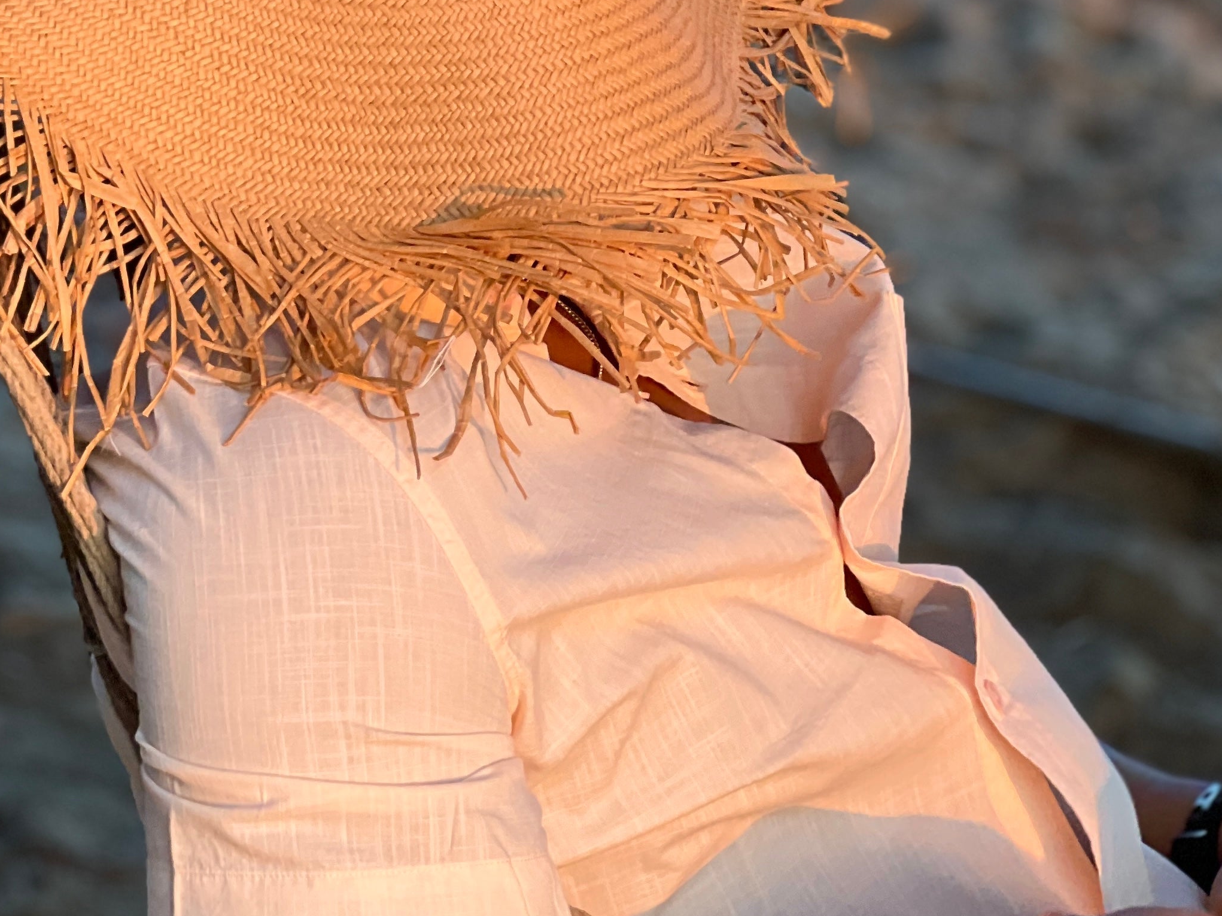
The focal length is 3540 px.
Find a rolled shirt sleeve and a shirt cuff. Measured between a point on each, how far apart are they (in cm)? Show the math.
Rolled shirt sleeve: at (312, 696), depth ≈ 118.1 cm
Shirt cuff: at (355, 904), depth ≈ 117.1 cm
Offset across the image ≈ 6.8 cm
Depth offset = 118.1 - 117.1 = 1.0 cm
Distance = √(offset across the image² + depth offset²) = √(6.8² + 1.0²) = 6.9 cm
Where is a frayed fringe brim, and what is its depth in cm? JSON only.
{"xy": [255, 264], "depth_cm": 125.7}
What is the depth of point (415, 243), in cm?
126.5
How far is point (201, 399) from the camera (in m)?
1.25
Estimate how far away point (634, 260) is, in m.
1.28
